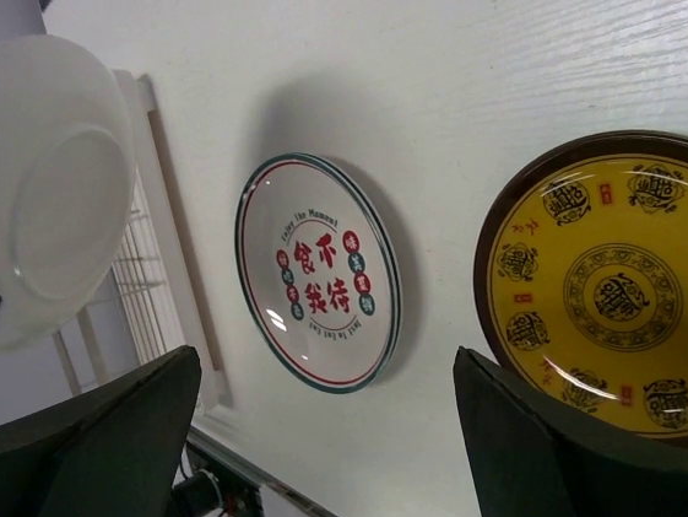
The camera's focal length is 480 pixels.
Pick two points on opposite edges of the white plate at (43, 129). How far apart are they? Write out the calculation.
Physical size ≈ 18.1 cm
Edges: (44, 36), (44, 334)
Size in pixels = 334 − 36 = 298 px
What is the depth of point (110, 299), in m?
0.72
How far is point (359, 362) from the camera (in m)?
0.39
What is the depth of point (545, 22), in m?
0.24
